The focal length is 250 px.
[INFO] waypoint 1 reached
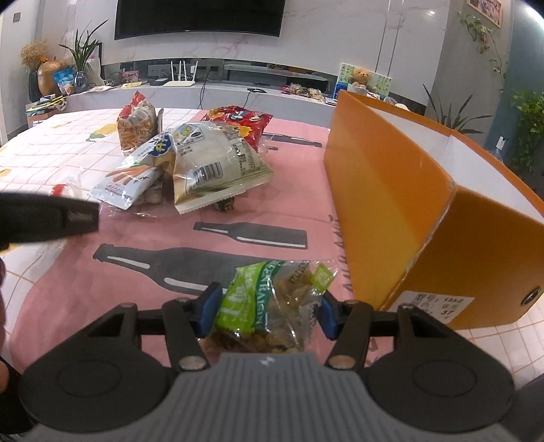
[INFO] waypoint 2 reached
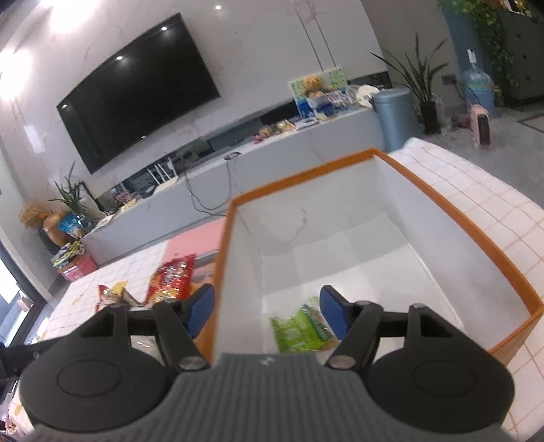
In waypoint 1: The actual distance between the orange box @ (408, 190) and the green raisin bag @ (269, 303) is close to 96 millimetres.
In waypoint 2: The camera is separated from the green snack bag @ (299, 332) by 230 millimetres.
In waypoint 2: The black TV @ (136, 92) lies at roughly 1351 millimetres from the camera.
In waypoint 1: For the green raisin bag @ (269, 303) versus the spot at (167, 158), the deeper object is the spot at (167, 158).
